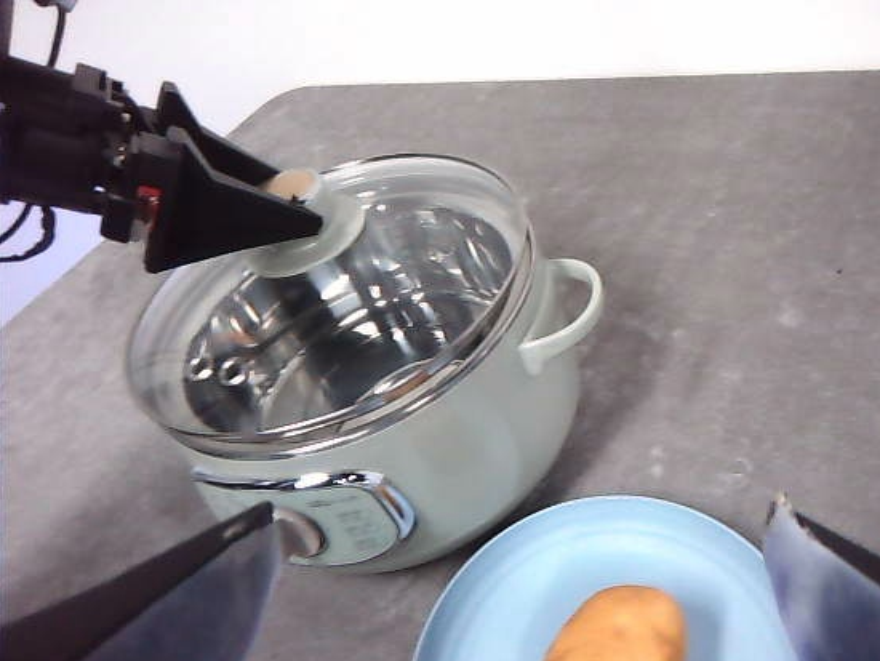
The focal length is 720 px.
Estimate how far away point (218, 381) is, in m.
0.430
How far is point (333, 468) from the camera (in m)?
0.351
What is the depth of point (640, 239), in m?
0.602
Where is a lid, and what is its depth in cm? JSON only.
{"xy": [292, 348], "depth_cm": 47.9}
